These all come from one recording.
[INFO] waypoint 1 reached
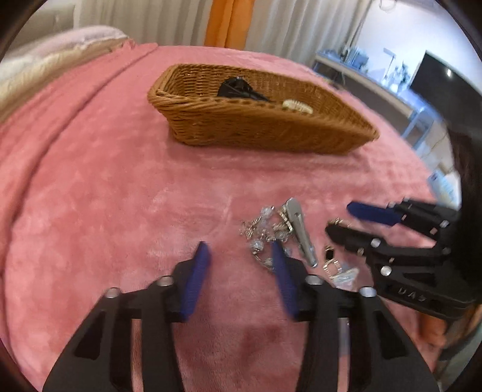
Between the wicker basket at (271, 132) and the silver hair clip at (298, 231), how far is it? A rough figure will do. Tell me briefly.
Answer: Around 0.10 m.
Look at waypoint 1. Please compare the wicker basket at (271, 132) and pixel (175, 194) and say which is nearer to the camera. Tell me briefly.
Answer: It looks like pixel (175, 194) is nearer.
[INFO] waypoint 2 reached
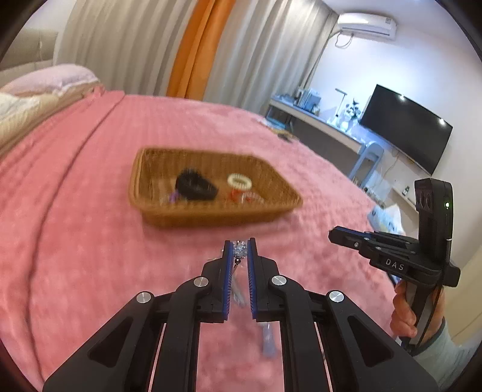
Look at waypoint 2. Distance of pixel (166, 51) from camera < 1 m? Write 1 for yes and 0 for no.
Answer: 0
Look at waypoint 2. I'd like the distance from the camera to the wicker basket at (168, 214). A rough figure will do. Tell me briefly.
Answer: I'd estimate 0.21 m.
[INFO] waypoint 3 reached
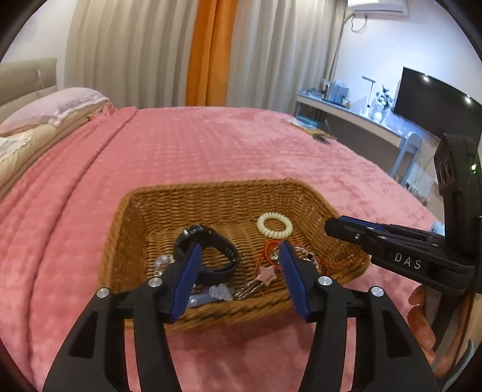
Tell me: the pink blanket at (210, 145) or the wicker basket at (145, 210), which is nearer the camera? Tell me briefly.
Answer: It's the wicker basket.
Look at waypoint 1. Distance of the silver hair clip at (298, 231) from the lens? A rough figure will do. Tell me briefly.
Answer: Somewhere near 0.13 m.
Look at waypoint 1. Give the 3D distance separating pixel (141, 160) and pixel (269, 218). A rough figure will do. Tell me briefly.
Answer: Around 0.13 m.
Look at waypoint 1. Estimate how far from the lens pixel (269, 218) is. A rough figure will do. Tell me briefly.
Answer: About 0.14 m from the camera.
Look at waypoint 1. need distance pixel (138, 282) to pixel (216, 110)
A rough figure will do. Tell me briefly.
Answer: Best guess: 0.13 m.
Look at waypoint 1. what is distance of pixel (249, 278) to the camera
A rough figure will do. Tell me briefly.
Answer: Approximately 0.11 m.
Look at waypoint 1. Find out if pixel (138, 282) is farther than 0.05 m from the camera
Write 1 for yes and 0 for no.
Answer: 1
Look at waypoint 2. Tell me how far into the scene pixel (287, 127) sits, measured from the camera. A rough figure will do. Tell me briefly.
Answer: The depth is 2.40 m.
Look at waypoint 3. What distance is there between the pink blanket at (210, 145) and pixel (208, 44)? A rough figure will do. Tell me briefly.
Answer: Estimated: 1.51 m.
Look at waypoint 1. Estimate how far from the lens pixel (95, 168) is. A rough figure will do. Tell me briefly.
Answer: Estimated at 0.14 m.
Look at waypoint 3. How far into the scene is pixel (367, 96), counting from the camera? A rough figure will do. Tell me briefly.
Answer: The depth is 1.44 m.
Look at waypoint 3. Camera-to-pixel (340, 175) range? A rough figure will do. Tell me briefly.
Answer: Its depth is about 0.50 m.
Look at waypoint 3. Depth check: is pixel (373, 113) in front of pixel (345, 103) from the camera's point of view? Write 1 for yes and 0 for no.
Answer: 1
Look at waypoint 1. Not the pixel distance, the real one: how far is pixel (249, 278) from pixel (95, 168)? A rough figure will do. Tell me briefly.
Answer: It's about 0.17 m.
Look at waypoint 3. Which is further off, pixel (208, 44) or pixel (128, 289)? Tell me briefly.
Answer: Pixel (208, 44), I'd say.
